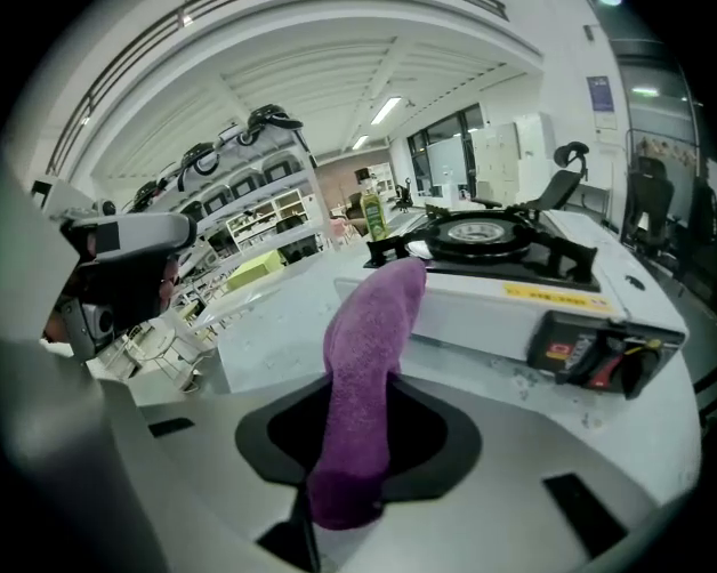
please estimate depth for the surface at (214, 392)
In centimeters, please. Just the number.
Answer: 112.6
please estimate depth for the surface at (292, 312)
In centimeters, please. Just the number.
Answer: 31.5
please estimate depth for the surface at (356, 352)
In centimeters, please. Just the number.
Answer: 9.4
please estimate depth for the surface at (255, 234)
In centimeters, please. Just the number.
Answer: 579.7
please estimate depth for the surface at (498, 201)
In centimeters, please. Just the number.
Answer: 224.5
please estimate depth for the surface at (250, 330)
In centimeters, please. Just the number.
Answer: 30.4
